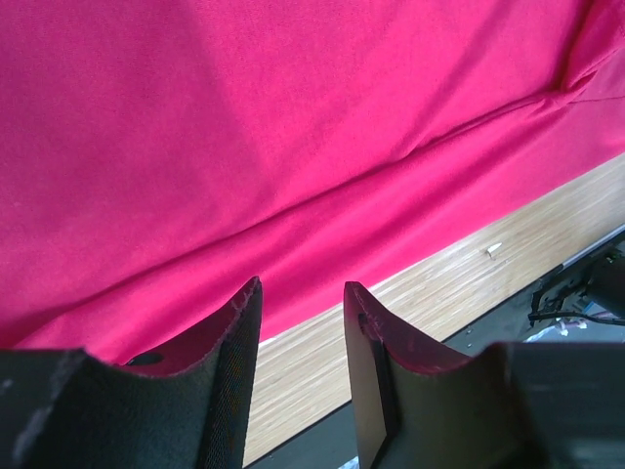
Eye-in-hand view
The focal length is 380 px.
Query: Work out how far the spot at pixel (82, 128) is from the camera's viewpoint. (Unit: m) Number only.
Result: 0.145
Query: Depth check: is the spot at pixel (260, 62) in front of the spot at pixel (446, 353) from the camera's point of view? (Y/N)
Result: N
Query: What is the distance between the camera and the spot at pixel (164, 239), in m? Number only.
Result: 0.185
